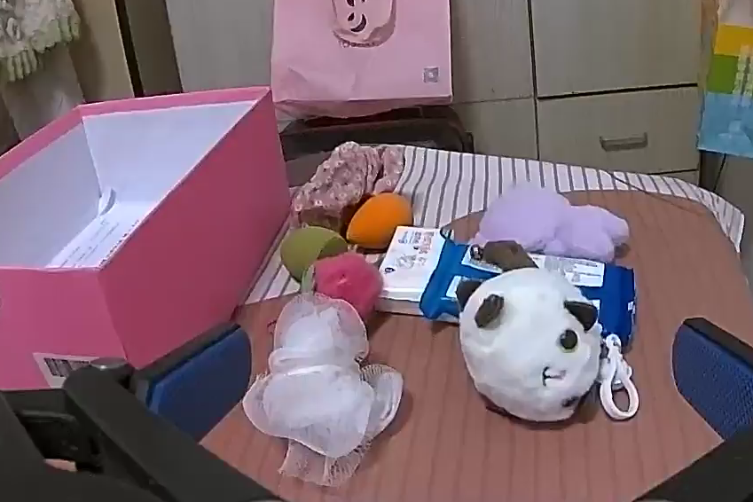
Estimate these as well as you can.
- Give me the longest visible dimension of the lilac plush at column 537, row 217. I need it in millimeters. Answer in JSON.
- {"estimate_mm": 102}
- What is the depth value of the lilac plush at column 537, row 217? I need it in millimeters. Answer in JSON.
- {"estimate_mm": 456}
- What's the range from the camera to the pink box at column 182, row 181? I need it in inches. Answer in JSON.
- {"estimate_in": 14.3}
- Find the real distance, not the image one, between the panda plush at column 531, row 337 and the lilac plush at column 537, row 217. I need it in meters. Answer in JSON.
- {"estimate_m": 0.165}
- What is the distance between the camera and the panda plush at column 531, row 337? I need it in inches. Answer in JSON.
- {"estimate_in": 11.8}
